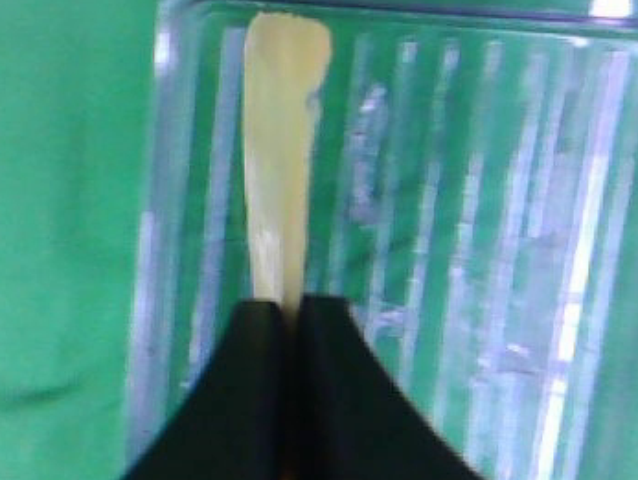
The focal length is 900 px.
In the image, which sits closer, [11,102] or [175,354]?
[11,102]

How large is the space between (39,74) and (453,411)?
0.14m

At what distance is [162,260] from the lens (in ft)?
0.77

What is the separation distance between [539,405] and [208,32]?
140 millimetres

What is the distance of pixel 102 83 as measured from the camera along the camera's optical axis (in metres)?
0.22

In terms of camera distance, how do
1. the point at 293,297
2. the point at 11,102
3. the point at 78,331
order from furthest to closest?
the point at 78,331, the point at 11,102, the point at 293,297

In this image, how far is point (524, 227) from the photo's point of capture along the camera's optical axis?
0.812 feet

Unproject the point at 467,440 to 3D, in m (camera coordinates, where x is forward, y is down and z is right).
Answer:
(0.266, 0.055, 0.041)

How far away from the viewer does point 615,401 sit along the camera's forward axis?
270 millimetres

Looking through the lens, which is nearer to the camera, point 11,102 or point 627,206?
point 11,102

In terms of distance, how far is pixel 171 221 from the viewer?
0.757 feet

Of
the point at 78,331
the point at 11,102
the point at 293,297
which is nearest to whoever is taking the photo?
the point at 293,297

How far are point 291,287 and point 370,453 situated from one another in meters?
0.05

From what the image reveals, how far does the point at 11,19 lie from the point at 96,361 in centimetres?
9.0

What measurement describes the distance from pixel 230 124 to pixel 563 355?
11.5 centimetres

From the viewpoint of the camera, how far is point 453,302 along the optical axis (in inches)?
9.91

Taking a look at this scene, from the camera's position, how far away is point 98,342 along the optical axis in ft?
0.78

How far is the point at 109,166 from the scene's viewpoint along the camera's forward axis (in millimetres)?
224

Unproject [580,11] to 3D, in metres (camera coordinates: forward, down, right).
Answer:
(0.230, -0.058, 0.067)

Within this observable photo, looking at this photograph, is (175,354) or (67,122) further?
(175,354)

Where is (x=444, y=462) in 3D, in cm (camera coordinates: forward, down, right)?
(8.3, 1.9, 1.1)

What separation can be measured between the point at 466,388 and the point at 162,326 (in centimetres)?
8.6

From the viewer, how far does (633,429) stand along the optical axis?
0.27 meters
